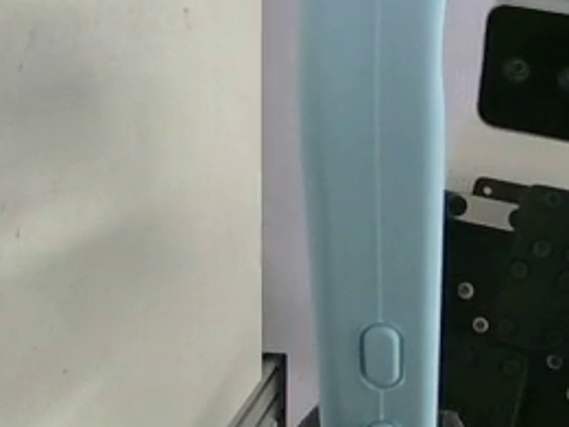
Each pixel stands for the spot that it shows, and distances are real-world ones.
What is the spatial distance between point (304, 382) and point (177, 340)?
0.316 m

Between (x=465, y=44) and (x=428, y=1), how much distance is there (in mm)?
719

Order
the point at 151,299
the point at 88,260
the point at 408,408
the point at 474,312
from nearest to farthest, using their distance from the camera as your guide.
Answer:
the point at 408,408 < the point at 474,312 < the point at 88,260 < the point at 151,299

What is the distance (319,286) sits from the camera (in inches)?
3.33

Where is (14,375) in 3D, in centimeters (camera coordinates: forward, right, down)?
(38.2, -11.5, 7.0)

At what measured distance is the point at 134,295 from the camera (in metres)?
0.507

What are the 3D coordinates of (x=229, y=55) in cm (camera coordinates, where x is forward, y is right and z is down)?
(66.7, -3.8, -11.5)

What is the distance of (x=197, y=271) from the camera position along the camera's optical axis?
613 mm

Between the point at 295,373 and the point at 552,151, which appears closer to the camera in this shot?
the point at 552,151

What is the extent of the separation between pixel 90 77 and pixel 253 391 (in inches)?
16.24

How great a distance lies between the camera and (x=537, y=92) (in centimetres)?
26.4

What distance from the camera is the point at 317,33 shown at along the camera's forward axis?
0.076 metres

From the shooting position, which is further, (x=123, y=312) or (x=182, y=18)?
(x=182, y=18)

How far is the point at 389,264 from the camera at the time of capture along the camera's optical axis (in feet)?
0.268

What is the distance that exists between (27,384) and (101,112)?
0.475 feet

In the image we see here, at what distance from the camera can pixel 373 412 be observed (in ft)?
0.288

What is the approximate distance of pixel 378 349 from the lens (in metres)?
0.085

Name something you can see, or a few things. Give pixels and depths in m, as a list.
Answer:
- phone case [373, 116]: 0.077 m
